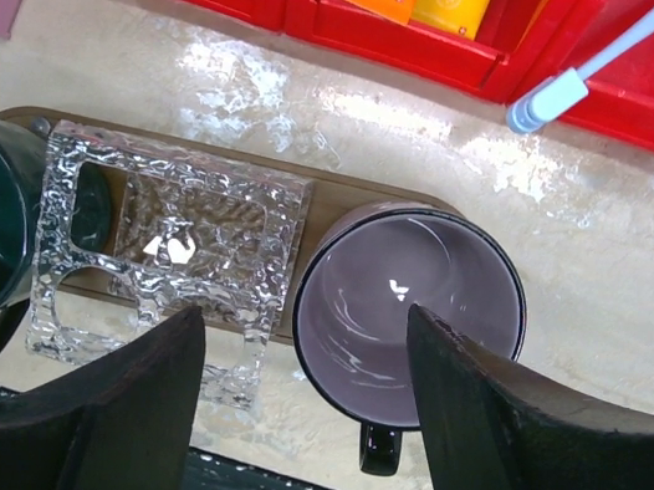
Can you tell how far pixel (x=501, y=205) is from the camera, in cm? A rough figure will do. About 29 cm from the camera.
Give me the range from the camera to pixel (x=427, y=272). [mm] It's 263 mm away.
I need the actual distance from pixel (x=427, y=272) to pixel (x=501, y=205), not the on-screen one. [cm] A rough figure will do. I'd say 7 cm.
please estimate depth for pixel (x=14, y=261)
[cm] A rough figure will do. Pixel (x=14, y=261) sits about 26 cm away.
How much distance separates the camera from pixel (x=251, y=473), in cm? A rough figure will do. It's roughly 32 cm from the lens.
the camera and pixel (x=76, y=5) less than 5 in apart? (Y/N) N
